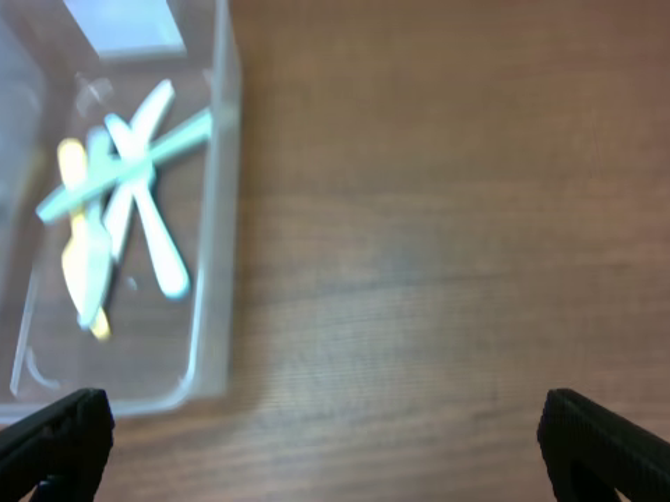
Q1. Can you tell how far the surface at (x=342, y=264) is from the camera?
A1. Approximately 13.4in

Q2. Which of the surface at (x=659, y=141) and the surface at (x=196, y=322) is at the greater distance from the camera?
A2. The surface at (x=659, y=141)

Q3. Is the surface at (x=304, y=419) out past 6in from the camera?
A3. Yes

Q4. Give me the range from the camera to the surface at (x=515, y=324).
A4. Approximately 12.5in

